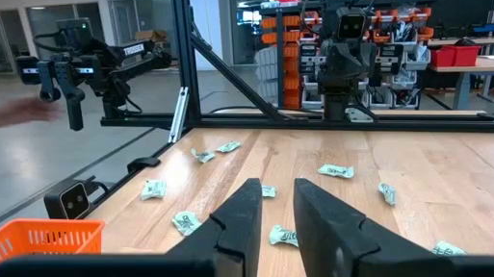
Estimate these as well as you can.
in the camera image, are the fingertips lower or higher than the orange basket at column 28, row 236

In the camera image, the fingertips appear higher than the orange basket at column 28, row 236.

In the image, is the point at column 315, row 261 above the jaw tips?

No.

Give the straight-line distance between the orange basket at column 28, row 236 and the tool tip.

I estimate 33.0 cm.

